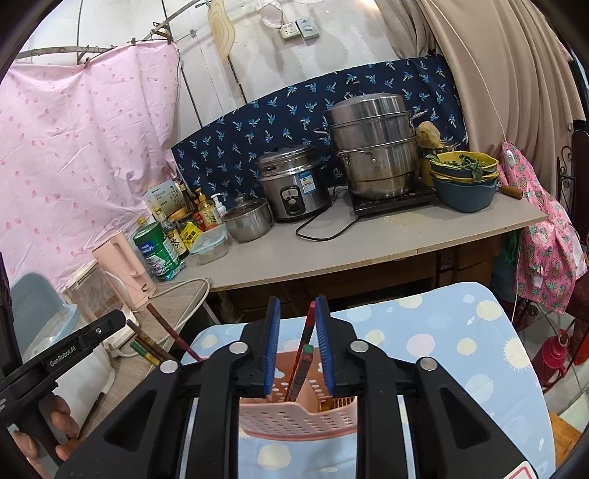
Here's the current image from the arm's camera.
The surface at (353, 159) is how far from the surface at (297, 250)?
About 318mm.
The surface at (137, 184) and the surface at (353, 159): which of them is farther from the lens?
The surface at (137, 184).
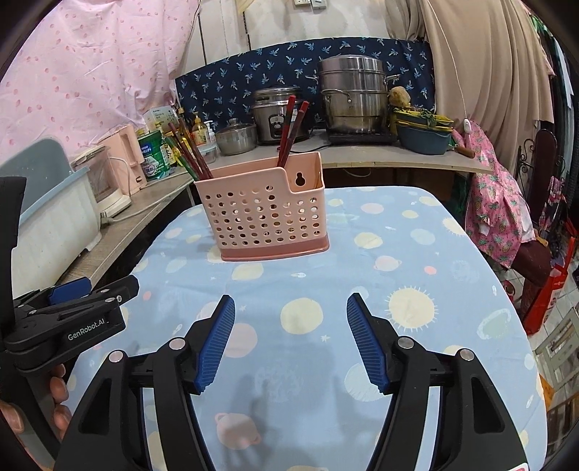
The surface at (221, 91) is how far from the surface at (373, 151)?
About 901mm.
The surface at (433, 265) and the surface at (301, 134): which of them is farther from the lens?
The surface at (301, 134).
